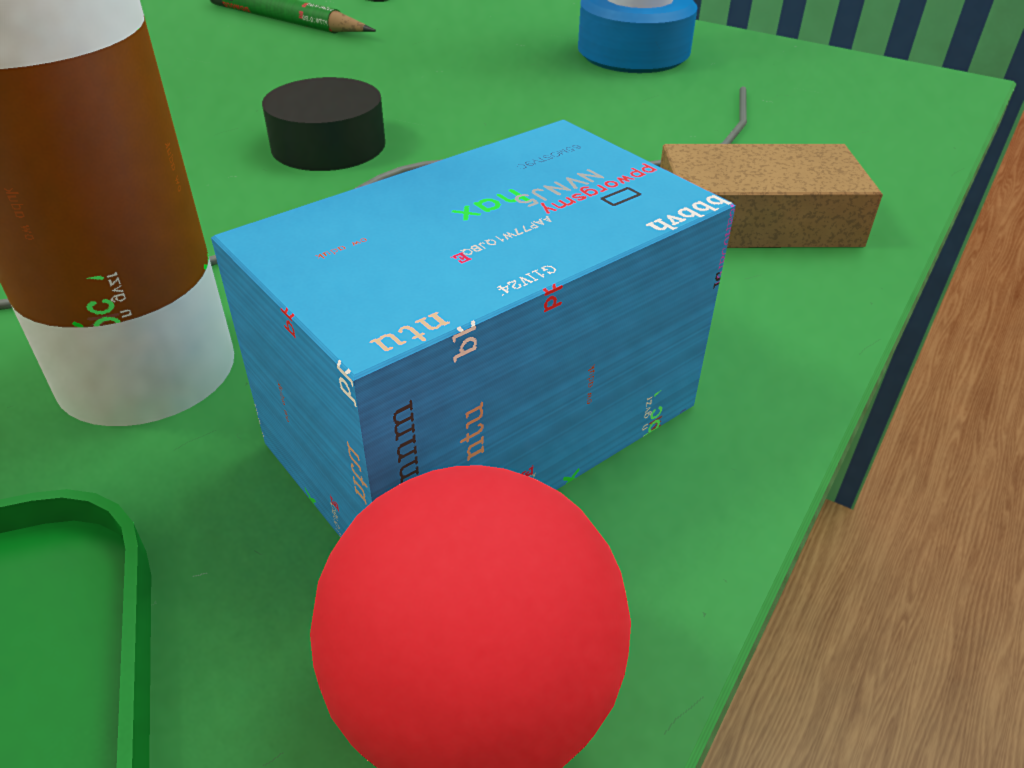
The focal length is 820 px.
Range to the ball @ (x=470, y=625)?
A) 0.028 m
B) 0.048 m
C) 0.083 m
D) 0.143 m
D
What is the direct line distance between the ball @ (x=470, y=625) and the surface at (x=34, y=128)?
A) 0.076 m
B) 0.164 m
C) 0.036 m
B
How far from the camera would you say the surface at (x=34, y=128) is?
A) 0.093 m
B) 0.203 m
B
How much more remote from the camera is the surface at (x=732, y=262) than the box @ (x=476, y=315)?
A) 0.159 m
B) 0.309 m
A
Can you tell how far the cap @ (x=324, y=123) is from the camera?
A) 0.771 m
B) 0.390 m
B
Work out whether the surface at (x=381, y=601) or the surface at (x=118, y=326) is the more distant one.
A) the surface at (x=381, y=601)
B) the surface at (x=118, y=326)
B
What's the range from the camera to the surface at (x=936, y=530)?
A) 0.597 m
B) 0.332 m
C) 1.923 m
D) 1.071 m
D
